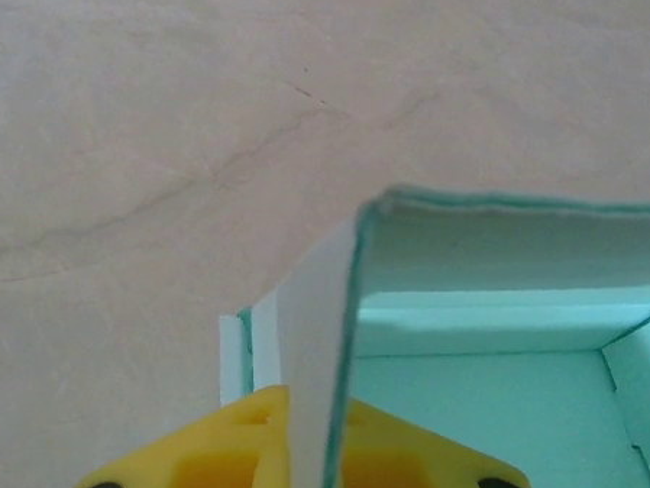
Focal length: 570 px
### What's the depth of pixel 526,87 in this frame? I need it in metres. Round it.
Estimated at 0.30 m.

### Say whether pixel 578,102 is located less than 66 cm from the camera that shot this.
yes

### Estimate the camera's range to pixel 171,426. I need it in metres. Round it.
The depth is 0.19 m.

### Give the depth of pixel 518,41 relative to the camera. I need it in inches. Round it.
Pixel 518,41 sits about 13 in away.

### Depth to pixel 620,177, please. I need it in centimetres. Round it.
Depth: 28 cm.

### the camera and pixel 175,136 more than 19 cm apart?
yes

